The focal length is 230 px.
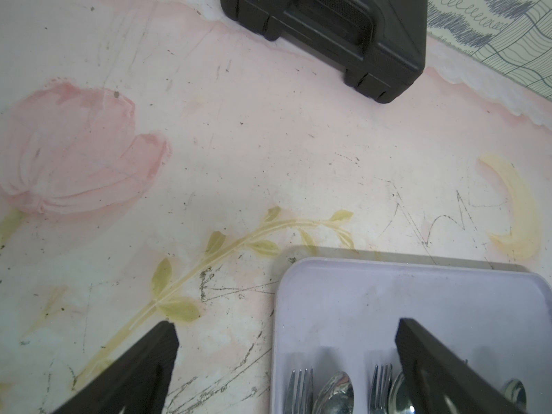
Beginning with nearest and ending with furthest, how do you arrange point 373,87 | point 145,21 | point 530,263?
point 145,21, point 373,87, point 530,263

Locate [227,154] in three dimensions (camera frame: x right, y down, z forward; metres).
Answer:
(-0.046, -0.047, 0.226)

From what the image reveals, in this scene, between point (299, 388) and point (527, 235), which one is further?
point (527, 235)

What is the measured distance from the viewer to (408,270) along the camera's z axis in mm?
247

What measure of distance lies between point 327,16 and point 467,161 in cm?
27.0

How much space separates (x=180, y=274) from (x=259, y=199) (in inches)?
3.51

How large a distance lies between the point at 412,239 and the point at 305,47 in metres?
0.26

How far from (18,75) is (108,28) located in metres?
0.08

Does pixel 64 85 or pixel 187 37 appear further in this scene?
pixel 187 37

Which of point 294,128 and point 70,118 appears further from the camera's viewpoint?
point 294,128

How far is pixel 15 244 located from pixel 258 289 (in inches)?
6.78

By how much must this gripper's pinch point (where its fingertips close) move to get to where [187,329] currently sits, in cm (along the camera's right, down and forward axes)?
(-7.1, 3.8, 8.5)

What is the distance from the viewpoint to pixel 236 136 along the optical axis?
23.3 centimetres

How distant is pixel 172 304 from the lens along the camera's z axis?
18.3 cm

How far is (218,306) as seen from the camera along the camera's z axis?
191 millimetres

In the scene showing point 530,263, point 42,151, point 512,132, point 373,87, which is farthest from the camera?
point 512,132

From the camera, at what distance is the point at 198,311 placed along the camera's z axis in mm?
186

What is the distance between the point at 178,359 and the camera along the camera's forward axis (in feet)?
0.57

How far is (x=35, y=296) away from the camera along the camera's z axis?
0.16m

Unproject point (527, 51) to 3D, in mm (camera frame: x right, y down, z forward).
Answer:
(470, -271, 403)

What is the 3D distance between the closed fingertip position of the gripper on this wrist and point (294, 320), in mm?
115

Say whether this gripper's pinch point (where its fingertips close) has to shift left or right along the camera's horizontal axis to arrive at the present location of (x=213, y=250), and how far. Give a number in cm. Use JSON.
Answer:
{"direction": "left", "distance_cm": 5.8}

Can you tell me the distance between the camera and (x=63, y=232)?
17.7cm

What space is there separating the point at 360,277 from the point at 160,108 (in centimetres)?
24.4

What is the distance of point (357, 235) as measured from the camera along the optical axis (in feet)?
0.79

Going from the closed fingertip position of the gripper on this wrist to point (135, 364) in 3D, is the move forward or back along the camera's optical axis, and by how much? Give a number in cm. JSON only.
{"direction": "back", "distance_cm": 2.1}

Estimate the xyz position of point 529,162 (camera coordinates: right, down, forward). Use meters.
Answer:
(0.427, -0.070, 0.366)
